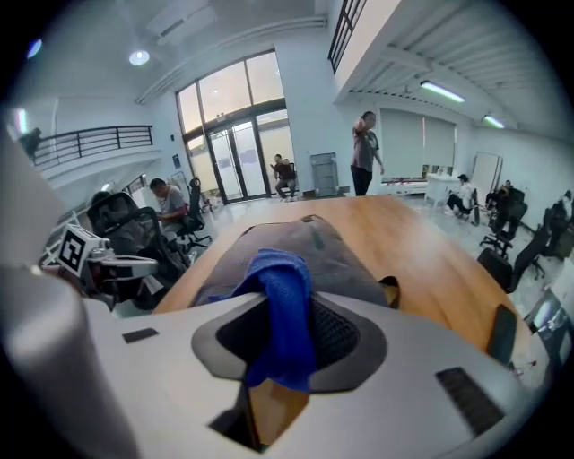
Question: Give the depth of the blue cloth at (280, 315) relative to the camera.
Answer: 8.6 centimeters

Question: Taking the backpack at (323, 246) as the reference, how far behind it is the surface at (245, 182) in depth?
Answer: 400.6 centimeters

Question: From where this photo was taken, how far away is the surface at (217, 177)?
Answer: 416.9 centimeters

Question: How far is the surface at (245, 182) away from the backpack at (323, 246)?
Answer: 450.9 centimeters

